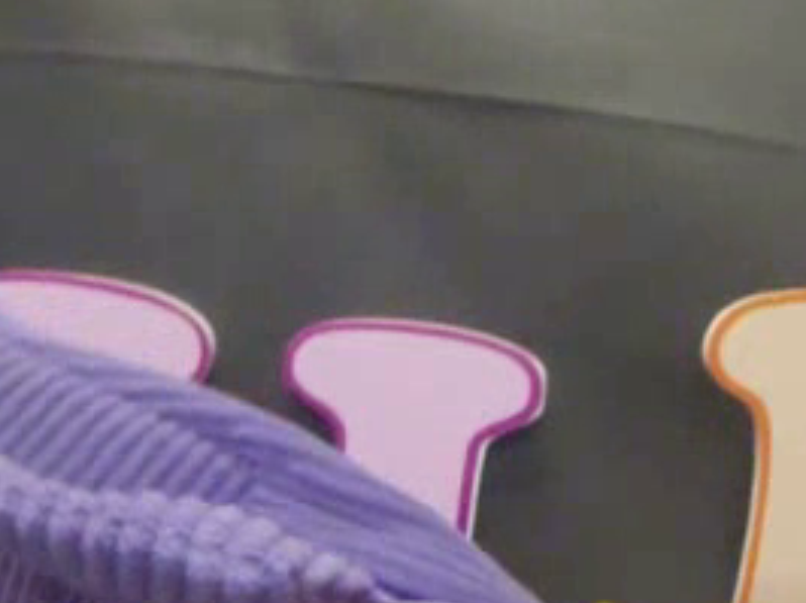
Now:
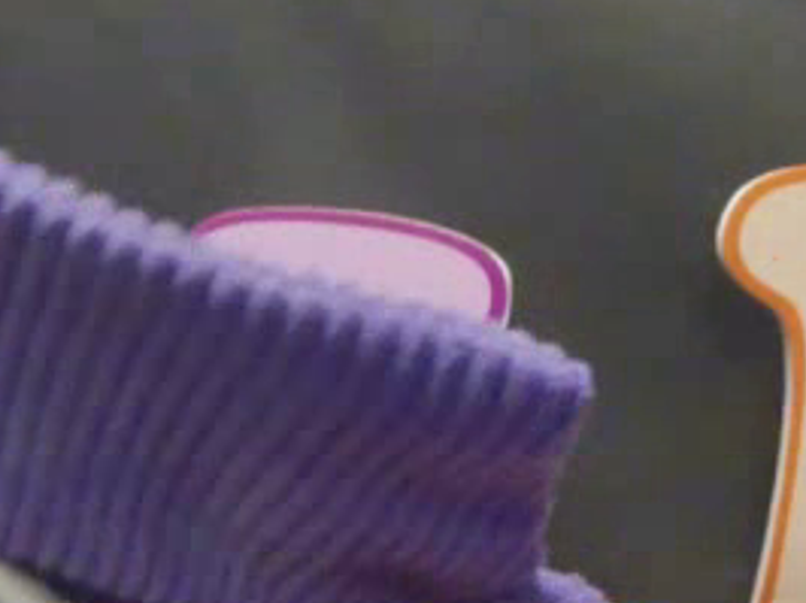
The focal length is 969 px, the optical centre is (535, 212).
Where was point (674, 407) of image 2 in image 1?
[666, 477]
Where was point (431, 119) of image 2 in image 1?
[484, 251]
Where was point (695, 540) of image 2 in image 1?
[683, 578]
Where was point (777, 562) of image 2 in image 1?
[748, 595]
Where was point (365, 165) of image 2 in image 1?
[432, 286]
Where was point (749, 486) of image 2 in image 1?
[727, 537]
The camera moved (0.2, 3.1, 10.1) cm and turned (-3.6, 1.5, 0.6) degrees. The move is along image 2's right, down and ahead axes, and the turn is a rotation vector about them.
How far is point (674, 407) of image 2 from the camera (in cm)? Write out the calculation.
Match in image 1: (666, 477)
Lens distortion: too large to triangulate
Depth by eye ≈ 33.6 cm
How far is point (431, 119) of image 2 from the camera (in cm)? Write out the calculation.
Match in image 1: (484, 251)
Lens distortion: too large to triangulate
Depth by eye ≈ 34.9 cm
